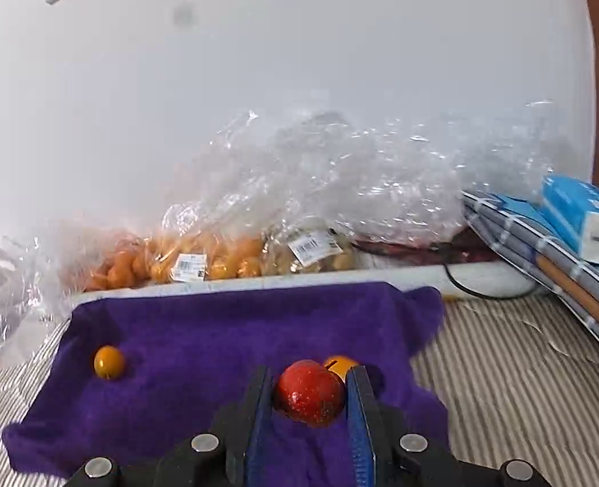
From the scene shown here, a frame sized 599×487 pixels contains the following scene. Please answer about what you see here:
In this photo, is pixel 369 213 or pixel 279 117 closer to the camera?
pixel 369 213

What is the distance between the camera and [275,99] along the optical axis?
1.432ft

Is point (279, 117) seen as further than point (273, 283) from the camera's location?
Yes

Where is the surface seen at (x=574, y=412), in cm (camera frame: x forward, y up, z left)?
(18.6, -12.2, -21.3)

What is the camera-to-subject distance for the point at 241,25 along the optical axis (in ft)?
1.289

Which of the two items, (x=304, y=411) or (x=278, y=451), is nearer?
(x=304, y=411)

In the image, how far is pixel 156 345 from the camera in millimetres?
336

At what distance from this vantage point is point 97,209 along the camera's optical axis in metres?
0.514

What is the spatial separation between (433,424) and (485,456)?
0.184ft

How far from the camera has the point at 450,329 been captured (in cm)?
29.9

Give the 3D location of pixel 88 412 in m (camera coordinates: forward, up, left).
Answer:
(0.263, -0.154, 0.204)

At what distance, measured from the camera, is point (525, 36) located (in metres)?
0.360

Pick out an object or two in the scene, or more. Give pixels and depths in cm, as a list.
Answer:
- blue box [588,227]: 26.7 cm
- small red fruit [309,393]: 10.4 cm
- purple towel [211,344]: 32.5 cm

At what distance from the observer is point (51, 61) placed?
402 mm

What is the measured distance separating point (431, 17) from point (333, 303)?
38.7 centimetres

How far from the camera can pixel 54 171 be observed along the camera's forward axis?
19.11 inches

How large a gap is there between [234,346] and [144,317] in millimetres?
121

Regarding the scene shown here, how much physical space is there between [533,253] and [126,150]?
0.532 m
